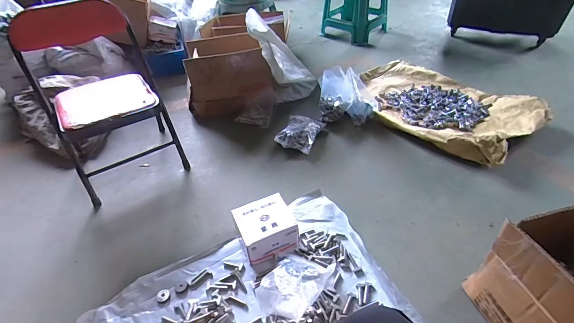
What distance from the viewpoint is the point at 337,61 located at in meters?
1.865

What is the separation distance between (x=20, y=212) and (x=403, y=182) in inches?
49.19

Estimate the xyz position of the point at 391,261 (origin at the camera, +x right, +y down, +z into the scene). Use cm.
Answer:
(28.0, 26.6, 83.0)

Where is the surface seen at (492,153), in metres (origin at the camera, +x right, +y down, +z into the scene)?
(0.660, -0.027, 1.001)

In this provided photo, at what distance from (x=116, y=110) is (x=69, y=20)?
303 millimetres

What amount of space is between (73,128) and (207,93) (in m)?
0.561

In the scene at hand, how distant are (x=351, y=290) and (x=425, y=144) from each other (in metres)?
0.660

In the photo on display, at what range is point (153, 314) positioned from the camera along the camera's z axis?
0.736 m

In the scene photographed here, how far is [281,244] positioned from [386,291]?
27.5 cm

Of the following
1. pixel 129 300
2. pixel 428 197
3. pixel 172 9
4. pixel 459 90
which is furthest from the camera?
pixel 172 9

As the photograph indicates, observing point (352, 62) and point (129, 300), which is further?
point (352, 62)

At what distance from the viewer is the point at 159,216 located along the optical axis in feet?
3.151

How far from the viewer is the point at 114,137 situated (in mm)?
1272

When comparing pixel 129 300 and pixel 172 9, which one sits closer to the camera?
pixel 129 300

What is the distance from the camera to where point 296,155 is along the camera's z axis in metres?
1.170

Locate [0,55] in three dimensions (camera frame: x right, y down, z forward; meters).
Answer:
(-1.283, -0.474, 1.394)

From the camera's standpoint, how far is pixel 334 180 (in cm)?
106.7

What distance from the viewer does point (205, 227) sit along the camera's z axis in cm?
91.8

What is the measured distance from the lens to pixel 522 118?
44.15 inches

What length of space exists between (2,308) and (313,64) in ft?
5.657

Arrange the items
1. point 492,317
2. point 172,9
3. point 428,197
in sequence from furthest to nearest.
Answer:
point 172,9 → point 428,197 → point 492,317

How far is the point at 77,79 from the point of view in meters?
1.358
